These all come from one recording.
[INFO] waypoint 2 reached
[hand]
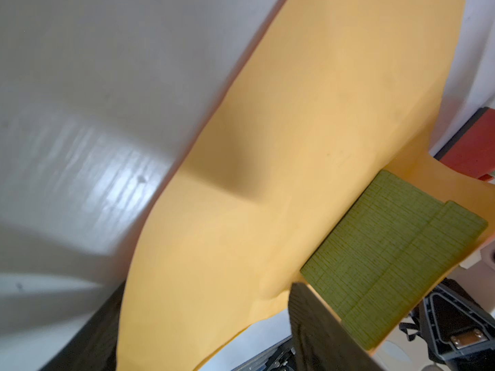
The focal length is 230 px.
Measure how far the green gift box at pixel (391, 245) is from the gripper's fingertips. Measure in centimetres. 18.5 cm in a straight line.
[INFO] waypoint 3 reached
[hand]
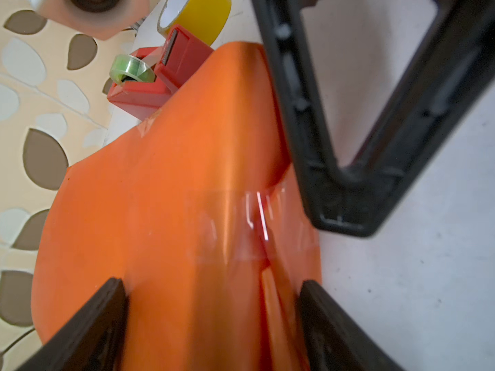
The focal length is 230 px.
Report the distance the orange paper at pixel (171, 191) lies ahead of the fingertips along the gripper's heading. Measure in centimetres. About 1.9 cm, forward only.
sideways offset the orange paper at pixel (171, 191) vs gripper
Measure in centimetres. Maybe 1.7 cm to the left.
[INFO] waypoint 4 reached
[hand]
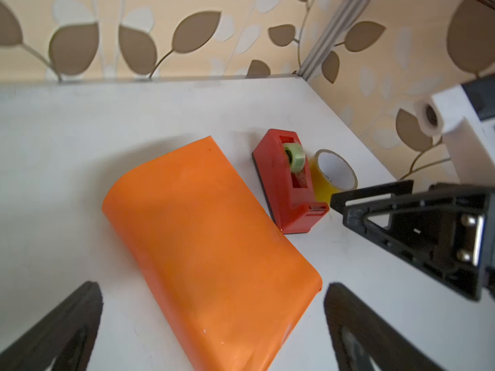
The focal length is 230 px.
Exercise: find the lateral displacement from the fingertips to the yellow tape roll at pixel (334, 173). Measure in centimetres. 21.8 cm to the right.
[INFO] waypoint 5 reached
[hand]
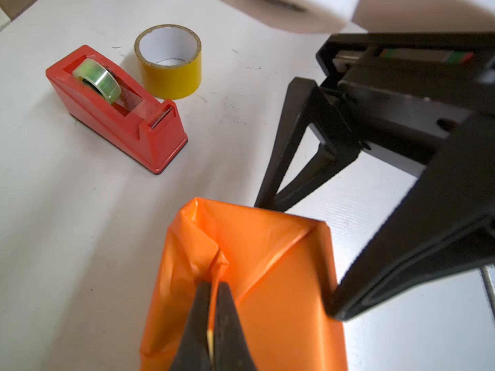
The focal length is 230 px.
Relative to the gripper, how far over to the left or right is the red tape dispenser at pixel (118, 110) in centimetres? My estimate is 9.8 cm to the left.
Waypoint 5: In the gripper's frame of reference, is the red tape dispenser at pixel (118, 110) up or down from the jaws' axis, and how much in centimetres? Just 2.9 cm up.
